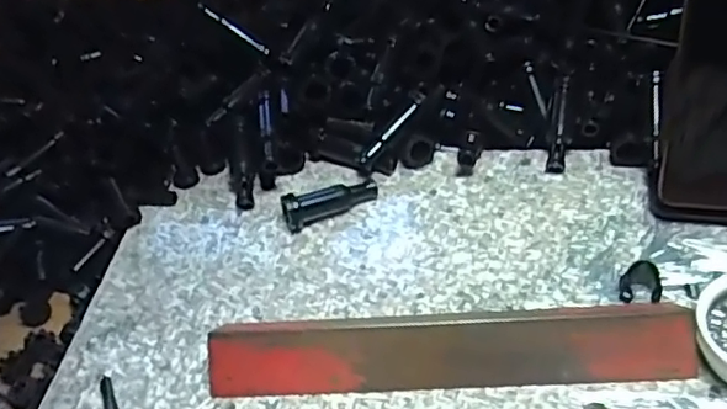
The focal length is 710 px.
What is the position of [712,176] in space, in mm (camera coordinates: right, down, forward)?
(429, -34, 877)

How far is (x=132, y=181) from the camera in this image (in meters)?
0.529

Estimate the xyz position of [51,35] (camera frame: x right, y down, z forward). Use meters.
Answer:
(-0.314, -0.171, 0.719)

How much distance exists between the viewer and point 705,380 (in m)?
0.374

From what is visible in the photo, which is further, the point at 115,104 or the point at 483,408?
the point at 115,104

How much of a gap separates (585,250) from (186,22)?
39.8cm

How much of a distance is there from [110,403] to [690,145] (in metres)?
0.760

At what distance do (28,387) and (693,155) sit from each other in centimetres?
78.2

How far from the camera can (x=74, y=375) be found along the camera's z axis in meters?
0.422

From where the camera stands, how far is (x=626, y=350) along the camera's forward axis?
14.91 inches

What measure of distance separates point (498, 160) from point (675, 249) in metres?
0.138

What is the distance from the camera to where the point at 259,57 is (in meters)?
0.563

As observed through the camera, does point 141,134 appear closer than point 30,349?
No

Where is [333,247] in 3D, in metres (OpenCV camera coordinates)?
(-0.020, 0.028, 0.477)

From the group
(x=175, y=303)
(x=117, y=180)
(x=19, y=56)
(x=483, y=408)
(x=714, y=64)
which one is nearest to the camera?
(x=483, y=408)

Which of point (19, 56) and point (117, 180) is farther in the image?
point (19, 56)

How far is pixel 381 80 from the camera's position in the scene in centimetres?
52.2

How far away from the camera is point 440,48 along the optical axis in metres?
0.528

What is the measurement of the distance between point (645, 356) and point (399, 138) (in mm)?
224

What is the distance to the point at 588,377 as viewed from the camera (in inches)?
15.00

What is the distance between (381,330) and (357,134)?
6.91 inches

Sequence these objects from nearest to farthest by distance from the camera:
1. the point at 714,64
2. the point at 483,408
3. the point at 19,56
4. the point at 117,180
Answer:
1. the point at 483,408
2. the point at 117,180
3. the point at 19,56
4. the point at 714,64

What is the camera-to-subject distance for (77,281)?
1.599ft
